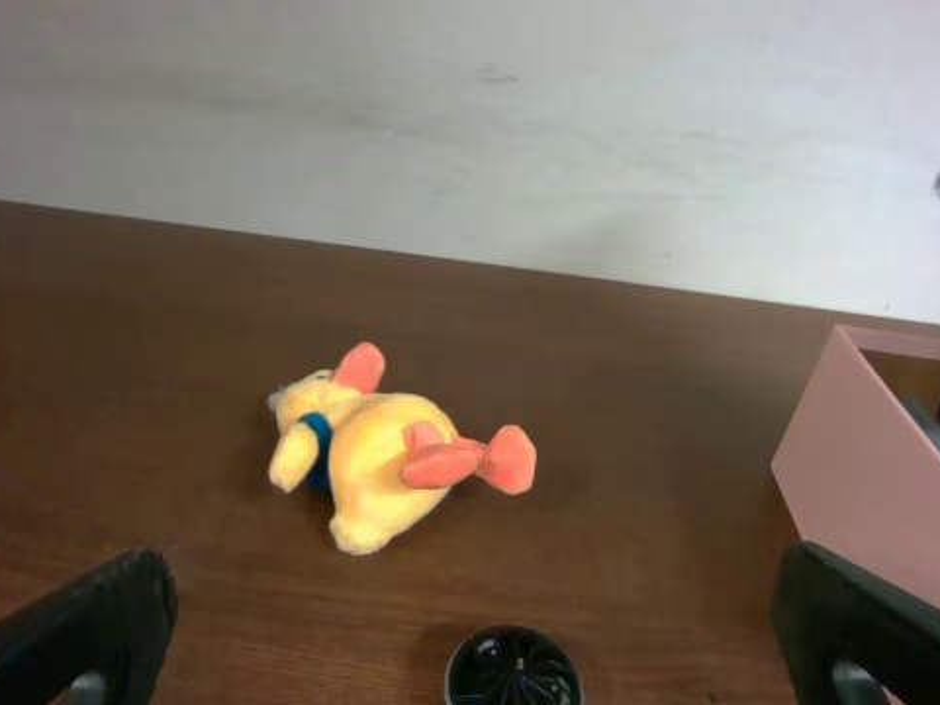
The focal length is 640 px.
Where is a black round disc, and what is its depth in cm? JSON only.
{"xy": [508, 668], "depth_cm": 24.1}
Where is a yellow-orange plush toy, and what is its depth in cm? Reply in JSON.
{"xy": [373, 447], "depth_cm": 29.8}
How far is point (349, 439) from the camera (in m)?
0.303
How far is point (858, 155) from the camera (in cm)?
54.2
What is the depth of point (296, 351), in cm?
45.5
